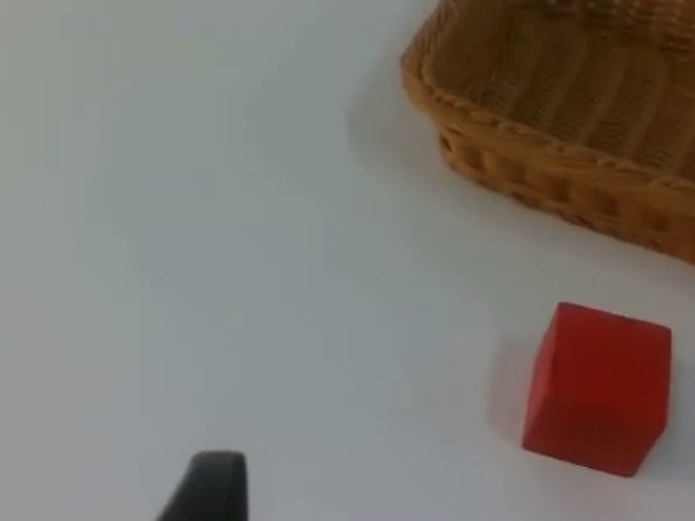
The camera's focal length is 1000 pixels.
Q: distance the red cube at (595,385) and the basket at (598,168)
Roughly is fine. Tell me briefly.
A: Estimated: 11 cm.
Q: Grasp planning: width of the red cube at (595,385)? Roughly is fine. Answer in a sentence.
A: It's about 6 cm across.
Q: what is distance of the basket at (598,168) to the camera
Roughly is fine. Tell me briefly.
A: 47 cm or so.
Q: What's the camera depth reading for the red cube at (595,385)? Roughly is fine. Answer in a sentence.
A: The red cube at (595,385) sits about 41 cm away.
